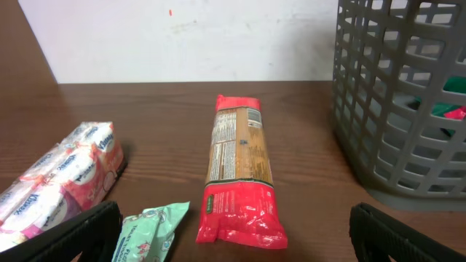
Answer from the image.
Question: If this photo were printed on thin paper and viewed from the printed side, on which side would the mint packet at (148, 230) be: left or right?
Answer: Left.

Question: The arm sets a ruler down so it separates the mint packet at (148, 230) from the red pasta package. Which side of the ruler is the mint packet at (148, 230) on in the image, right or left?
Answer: Left.

